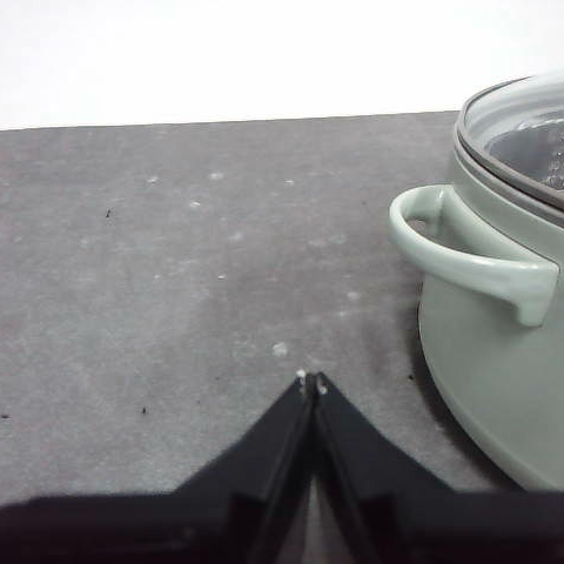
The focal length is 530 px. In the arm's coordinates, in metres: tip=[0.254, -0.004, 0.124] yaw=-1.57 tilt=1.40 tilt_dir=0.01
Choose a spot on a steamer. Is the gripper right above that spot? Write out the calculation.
Steamer: at (562, 376)
Spot straight below the gripper: below the image
Offset right in the image ≈ 0.085 m
Offset up in the image ≈ 0.041 m
Image right, in the arm's axes = (cos(yaw), sin(yaw)) = (cos(-1.57), sin(-1.57)) = (0.001, -1.000)
Image up, in the arm's axes = (-sin(yaw), cos(yaw)) = (1.000, 0.001)
Move = offset right × image right + offset up × image up = 0.085 × (0.001, -1.000) + 0.041 × (1.000, 0.001) = (0.041, -0.085) m
Target = tip + move = (0.254, -0.004) + (0.041, -0.085) = (0.295, -0.089) m
Distance to move = √(0.041² + (-0.085)²) = 0.094 m
Lined up (within 0.02 m)? 0.094 ≥ 0.02, so no
